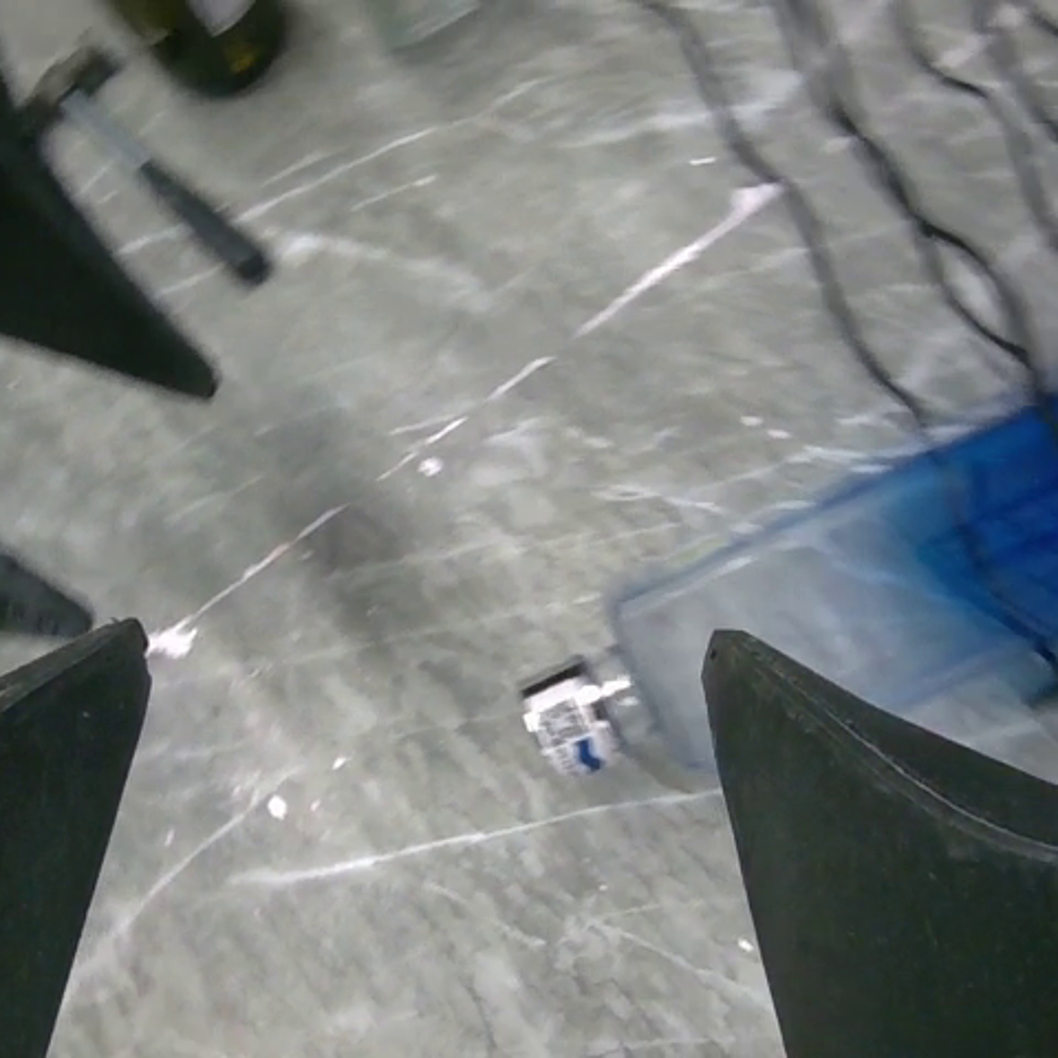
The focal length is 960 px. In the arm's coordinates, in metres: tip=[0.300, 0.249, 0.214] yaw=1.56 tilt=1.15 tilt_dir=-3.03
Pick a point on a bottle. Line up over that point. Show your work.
Bottle: at (236, 45)
Going straight down, the gripper lands at: (563, 708)
Offset right in the picture ≈ -0.146 m
Offset up in the picture ≈ 0.295 m
Picture right, in the arm's axes = (cos(yaw), sin(yaw)) = (cos(1.56), sin(1.56)) = (0.011, 1.000)
Picture up, in the arm's axes = (-sin(yaw), cos(yaw)) = (-1.000, 0.011)
Move = offset right · picture right + offset up · picture up = -0.146 · (0.011, 1.000) + 0.295 · (-1.000, 0.011) = (-0.297, -0.143) m
New position = tip + move = (0.300, 0.249) + (-0.297, -0.143) = (0.003, 0.106) m
Distance to move = √((-0.297)² + (-0.143)²) = 0.330 m
Lined up already (within 0.02 m)? 0.330 ≥ 0.02, so no
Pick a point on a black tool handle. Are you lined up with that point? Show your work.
Black tool handle: at (230, 243)
Going straight down, the gripper lands at: (563, 708)
Offset right in the picture ≈ -0.150 m
Offset up in the picture ≈ 0.204 m
Picture right, in the arm's axes = (cos(yaw), sin(yaw)) = (cos(1.56), sin(1.56)) = (0.011, 1.000)
Picture up, in the arm's axes = (-sin(yaw), cos(yaw)) = (-1.000, 0.011)
Move = offset right · picture right + offset up · picture up = -0.150 · (0.011, 1.000) + 0.204 · (-1.000, 0.011) = (-0.206, -0.148) m
New position = tip + move = (0.300, 0.249) + (-0.206, -0.148) = (0.094, 0.101) m
Distance to move = √((-0.206)² + (-0.148)²) = 0.254 m
Lined up (within 0.02 m)? 0.254 ≥ 0.02, so no
